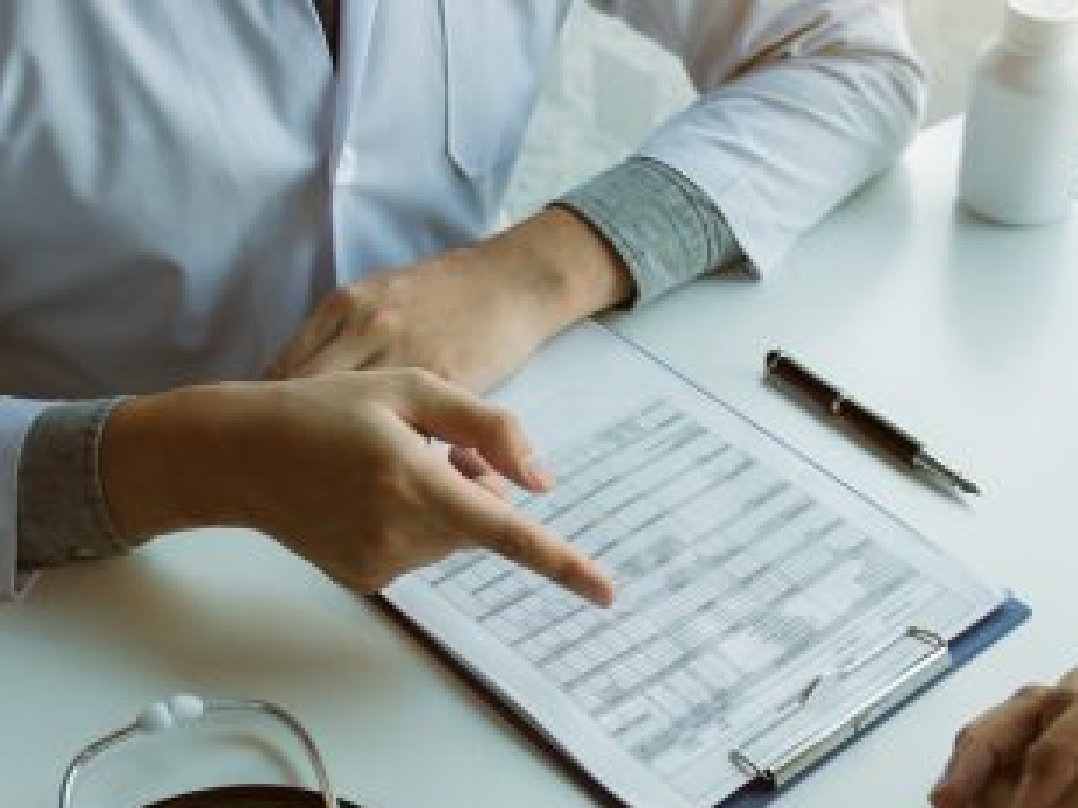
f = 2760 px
how far between the blue clipboard clip at column 845, row 722 and the black pen at column 859, row 421
(Unit: cm) approx. 19.7 centimeters
Please tell me the depth of the black pen at column 859, row 421 as seen from the camera. (Unit: cm) approx. 128.2 centimeters
Measure the width of the clipboard at column 698, row 603 from the image. (Unit: cm) approx. 22.6 centimeters
width of the black pen at column 859, row 421 in cm? approx. 1.3 centimeters
